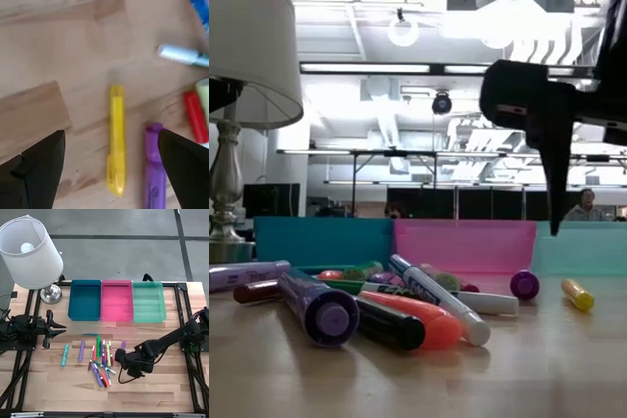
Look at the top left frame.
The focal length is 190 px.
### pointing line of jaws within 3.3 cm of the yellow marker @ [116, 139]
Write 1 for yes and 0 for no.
1

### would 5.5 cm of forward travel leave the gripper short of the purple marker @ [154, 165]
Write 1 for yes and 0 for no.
0

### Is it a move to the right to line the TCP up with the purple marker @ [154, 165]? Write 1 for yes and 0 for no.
1

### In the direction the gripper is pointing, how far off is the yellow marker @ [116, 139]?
Roughly 3.1 cm ahead of the tips.

